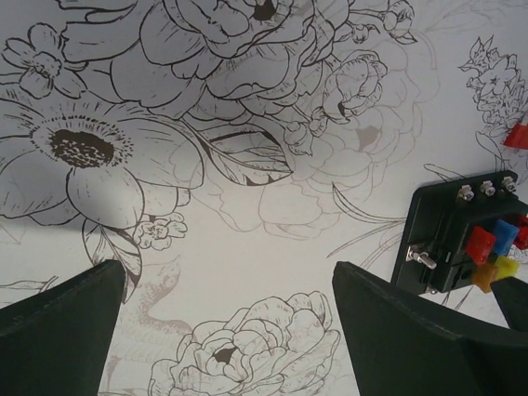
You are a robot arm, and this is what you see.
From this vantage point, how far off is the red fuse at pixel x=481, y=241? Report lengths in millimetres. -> 199 millimetres
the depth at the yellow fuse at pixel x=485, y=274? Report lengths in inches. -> 8.7 inches
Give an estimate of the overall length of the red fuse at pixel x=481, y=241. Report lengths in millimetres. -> 19 millimetres
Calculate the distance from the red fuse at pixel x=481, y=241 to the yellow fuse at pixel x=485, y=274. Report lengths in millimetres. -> 36 millimetres
